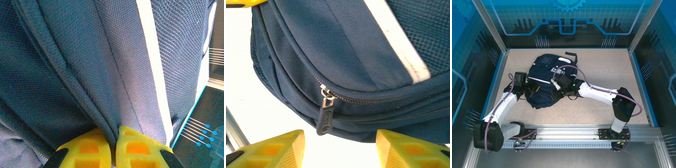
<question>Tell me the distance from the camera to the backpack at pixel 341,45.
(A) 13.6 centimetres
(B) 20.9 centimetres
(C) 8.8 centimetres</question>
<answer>C</answer>
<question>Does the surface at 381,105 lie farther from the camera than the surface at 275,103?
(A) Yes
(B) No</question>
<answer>B</answer>
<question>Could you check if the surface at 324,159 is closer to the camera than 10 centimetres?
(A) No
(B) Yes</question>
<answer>A</answer>
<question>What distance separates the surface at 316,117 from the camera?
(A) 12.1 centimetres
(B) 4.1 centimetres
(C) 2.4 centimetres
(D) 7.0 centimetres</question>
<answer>A</answer>
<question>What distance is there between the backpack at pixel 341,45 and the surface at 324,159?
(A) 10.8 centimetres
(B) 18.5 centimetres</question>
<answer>B</answer>
